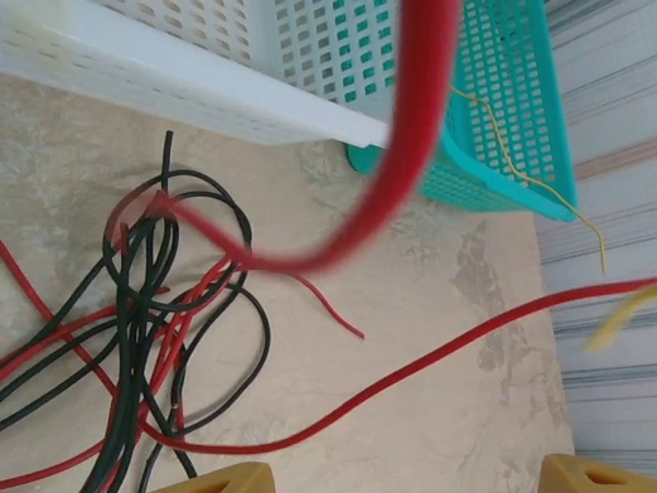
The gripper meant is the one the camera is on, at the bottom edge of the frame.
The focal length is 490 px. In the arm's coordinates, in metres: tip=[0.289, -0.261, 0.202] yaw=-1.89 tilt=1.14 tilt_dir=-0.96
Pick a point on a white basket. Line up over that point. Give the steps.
White basket: pixel (236, 82)
Where the gripper would land: (46, 477)
Offset right in the picture ~ -0.006 m, after correcting for the viewing angle (in raw pixels, the point is right of the landing spot)
Offset up in the picture ~ 0.139 m
Picture right, in the arm's axes = (cos(yaw), sin(yaw)) = (cos(-1.89), sin(-1.89)) = (-0.314, -0.949)
Picture up, in the arm's axes = (-sin(yaw), cos(yaw)) = (0.949, -0.314)
Move = offset right * picture right + offset up * picture up = -0.006 * (-0.314, -0.949) + 0.139 * (0.949, -0.314) = (0.134, -0.038) m
New position = tip + move = (0.289, -0.261) + (0.134, -0.038) = (0.423, -0.299) m
Length of the move = sqrt(0.134**2 + (-0.038)**2) = 0.139 m
Lined up before moving (within 0.02 m)? 0.139 >= 0.02, so no
